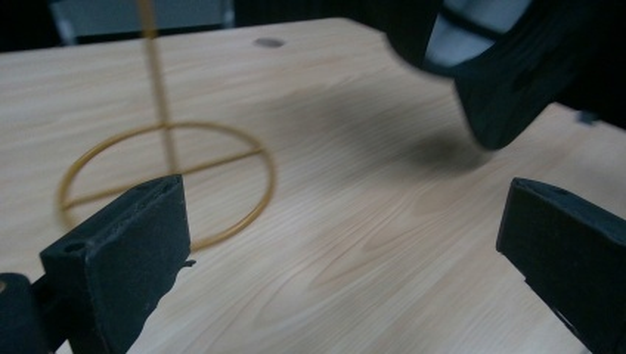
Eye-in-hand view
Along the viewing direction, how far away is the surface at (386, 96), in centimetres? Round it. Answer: 42 centimetres.
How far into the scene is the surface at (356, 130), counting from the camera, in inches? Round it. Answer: 14 inches.
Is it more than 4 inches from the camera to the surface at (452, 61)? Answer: Yes.
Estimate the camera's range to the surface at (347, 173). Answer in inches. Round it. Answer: 11 inches.
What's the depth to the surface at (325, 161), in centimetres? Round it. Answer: 29 centimetres.
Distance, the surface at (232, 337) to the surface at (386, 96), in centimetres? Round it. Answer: 35 centimetres.
